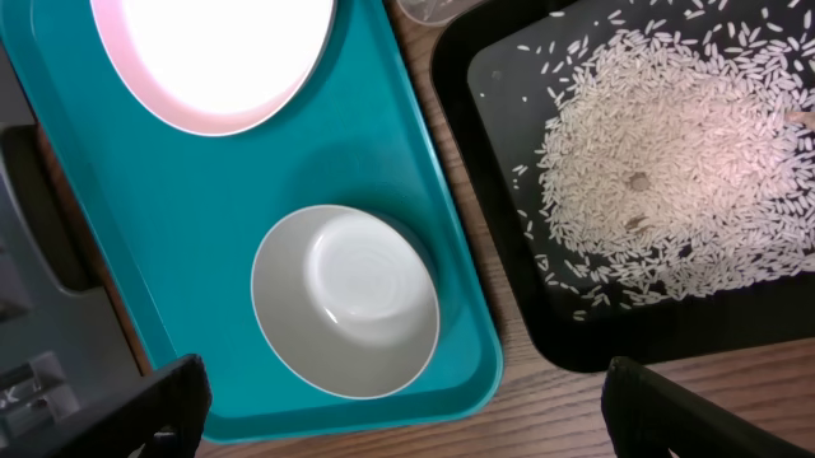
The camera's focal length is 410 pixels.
Input: Report the distance the teal tray located at [185, 195] lies ahead of the fingertips along the gripper's heading. Measure in inches.
Output: 9.0
Input: depth from camera for the black tray located at [759, 316]
Measure in inches.
Output: 7.7
Input: Operator check: the black tray located at [759, 316] left or right of TCP?
Output: right
Input: The gripper must shift which way to line up with the teal tray located at [185, 195], left or right?
Output: left
